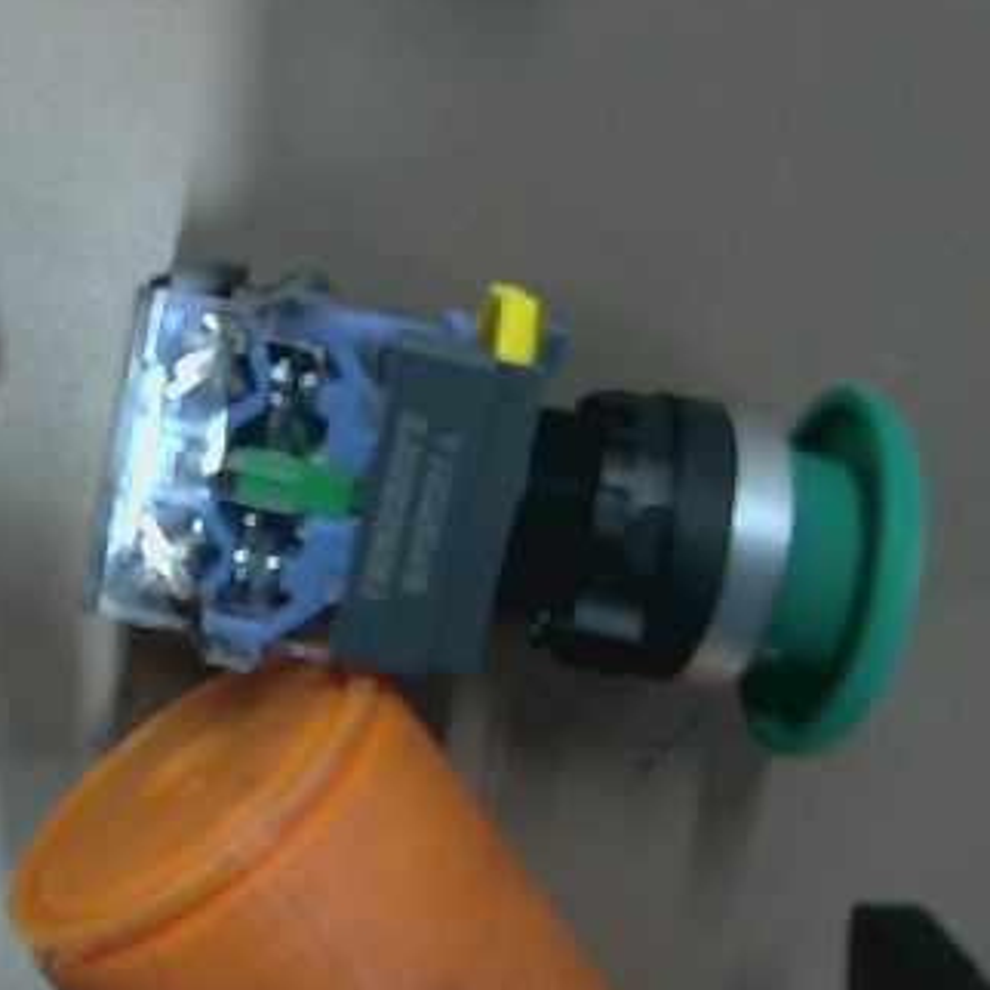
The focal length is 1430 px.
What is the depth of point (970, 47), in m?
0.16
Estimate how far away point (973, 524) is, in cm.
17.0
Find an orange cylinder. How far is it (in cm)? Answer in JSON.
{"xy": [290, 920], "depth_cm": 13.1}
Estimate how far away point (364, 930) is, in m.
0.13
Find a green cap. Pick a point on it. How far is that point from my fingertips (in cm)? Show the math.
Where the fingertips would meet: at (398, 944), depth ≈ 16.0 cm
Green cap: at (850, 588), depth ≈ 14.1 cm
Forward = object depth - fingertip depth = 14.1 - 16.0 = -1.9 cm
Right of the fingertips ≈ 4.3 cm
Down from the fingertips ≈ -4.2 cm
Distance = √(forward² + right² + down²) = √((-1.9)² + 4.3² + (-4.2)²) = 6.3 cm
